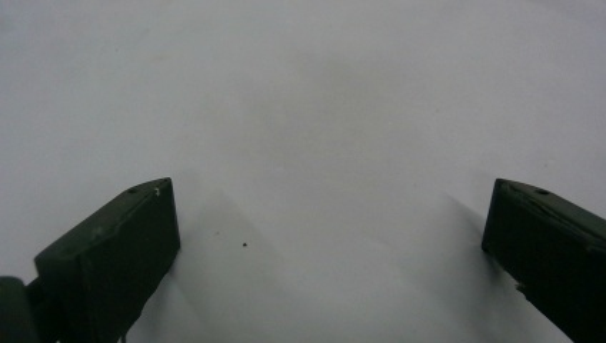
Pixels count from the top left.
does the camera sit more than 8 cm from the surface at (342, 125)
yes
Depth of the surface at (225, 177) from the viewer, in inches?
approximately 4.3 in
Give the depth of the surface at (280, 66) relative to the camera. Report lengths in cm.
approximately 12.9 cm
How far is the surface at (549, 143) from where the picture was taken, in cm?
approximately 11.4 cm
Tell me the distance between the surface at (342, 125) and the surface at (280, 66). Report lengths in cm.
approximately 3.8 cm
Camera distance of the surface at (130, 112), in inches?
approximately 4.7 in
